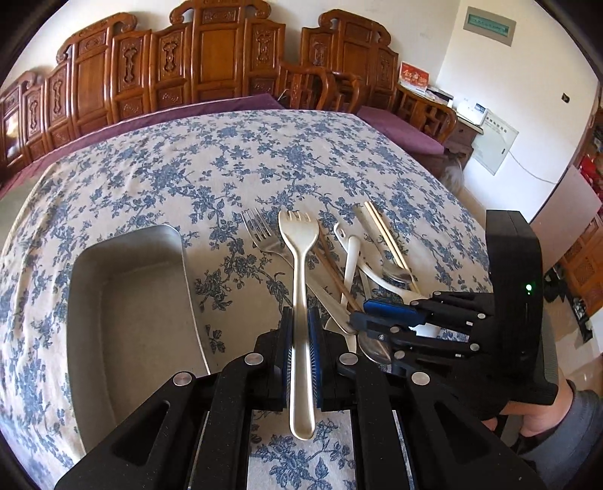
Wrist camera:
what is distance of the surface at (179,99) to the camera 855 millimetres
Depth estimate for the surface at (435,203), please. 391 millimetres
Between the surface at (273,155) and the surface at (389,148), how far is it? 317 millimetres
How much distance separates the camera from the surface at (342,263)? 262 millimetres
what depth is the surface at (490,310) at 139 millimetres
